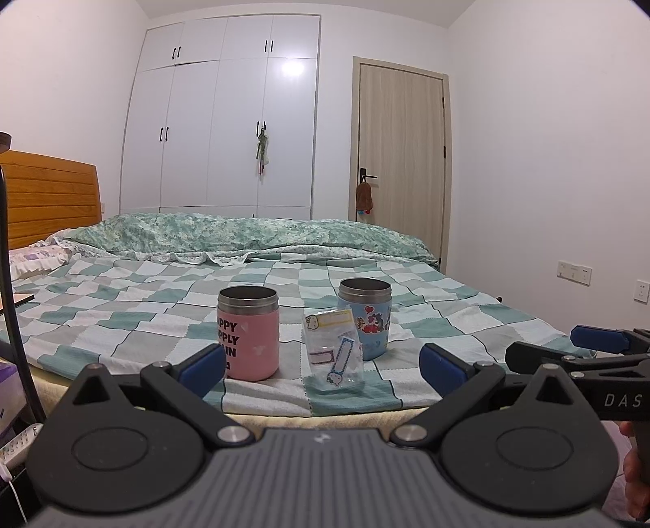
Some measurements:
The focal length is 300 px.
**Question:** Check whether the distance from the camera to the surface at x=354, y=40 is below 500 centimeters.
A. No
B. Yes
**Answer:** B.

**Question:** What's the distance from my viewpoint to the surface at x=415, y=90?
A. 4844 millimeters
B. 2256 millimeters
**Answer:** B.

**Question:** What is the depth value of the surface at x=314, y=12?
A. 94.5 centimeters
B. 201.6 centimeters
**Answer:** B.

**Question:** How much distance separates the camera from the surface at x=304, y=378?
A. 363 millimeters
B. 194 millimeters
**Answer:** A.

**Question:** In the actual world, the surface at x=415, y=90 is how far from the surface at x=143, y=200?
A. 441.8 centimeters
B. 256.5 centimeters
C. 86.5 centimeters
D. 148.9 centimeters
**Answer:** B.

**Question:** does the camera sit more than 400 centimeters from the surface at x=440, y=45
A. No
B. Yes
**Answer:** A.

